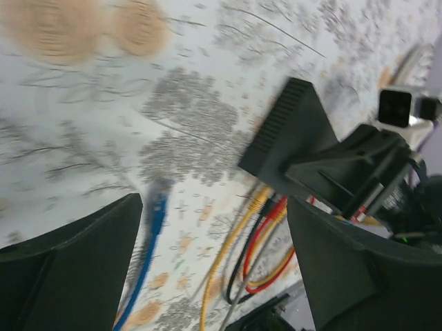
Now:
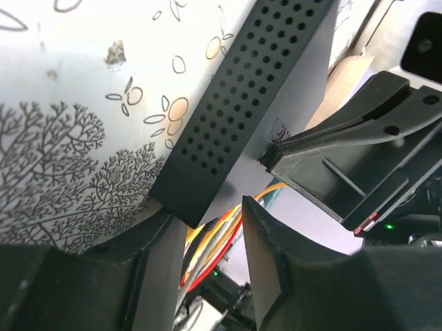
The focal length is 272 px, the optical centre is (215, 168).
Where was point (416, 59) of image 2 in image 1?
[394, 117]
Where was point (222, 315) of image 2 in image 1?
out of view
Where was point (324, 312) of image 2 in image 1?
on the gripper
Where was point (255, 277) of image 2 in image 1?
on the gripper
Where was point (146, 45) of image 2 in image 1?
[252, 95]
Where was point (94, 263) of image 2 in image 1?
on the gripper
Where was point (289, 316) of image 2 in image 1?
on the gripper
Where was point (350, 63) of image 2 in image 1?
hidden
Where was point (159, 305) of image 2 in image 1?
on the gripper
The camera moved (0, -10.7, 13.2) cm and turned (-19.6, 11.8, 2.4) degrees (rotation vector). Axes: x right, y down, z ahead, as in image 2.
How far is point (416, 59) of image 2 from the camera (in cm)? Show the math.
Match in image 1: (394, 117)
Lens distortion: small
Corrected for the turn = (394, 117) rotated by (19.6, -11.8, -2.4) degrees = (335, 15)
Parallax in x = 335 - 416 = -81 px
Pixels from centre = 335 - 215 = 120 px
Depth = (focal length * move right - pixels from centre * move ahead) / parallax = (272 * 0 - 120 * 13.2) / (-81) = (0 - 1584) / (-81) = -1584 / (-81) = 19.6 cm
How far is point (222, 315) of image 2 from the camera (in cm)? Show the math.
Match in image 1: out of view, so can't triangulate
Estimated depth: about 48.9 cm
